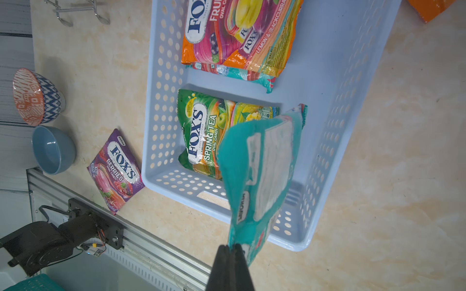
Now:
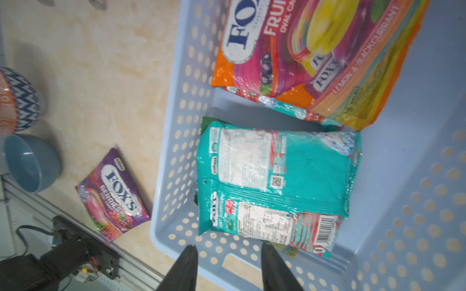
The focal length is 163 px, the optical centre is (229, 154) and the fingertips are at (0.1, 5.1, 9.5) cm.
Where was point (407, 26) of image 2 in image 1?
[296, 4]
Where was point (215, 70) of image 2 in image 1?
[182, 51]
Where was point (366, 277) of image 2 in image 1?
[308, 199]
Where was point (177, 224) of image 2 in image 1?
[164, 174]
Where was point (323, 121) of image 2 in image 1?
[259, 77]
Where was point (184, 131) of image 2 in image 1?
[162, 106]
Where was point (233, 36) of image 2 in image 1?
[191, 25]
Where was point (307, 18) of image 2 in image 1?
[234, 6]
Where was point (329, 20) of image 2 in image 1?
[247, 5]
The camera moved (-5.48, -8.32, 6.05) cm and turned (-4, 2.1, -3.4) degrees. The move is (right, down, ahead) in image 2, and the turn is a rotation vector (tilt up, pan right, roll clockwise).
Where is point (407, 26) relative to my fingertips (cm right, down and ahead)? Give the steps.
Match in image 1: (296, 4)
Lens distortion: small
With the camera's turn undone = (296, 4) rotated by (4, -2.1, 3.4) degrees = (303, -11)
Shift in x = 303 - 407 = -104 px
Pixels from centre = 303 - 229 = 74 px
Depth = (focal length * move right - pixels from centre * move ahead) / shift = (163 * (-5.48) - 74 * 6.05) / (-104) = (-893.24 - 447.7) / (-104) = -1340.94 / (-104) = 12.9 cm
Right of the camera ~ 14.0 cm
Down from the camera ~ -9.5 cm
From the fingertips = (right, down, depth) - fingertips = (14.0, -9.5, 12.9) - (0.1, 5.1, 9.5) = (13.9, -14.6, 3.4) cm
Between the fingers? no
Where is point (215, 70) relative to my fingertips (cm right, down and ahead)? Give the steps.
Match in image 1: (182, 51)
Lens distortion: small, but non-square pixels can throw off triangulation
Depth by eye ~ 16.9 cm
Right of the camera ~ -1.5 cm
Down from the camera ~ -8.1 cm
From the fingertips = (right, down, depth) - fingertips = (-1.5, -8.1, 16.9) - (0.1, 5.1, 9.5) = (-1.6, -13.2, 7.4) cm
Between the fingers? no
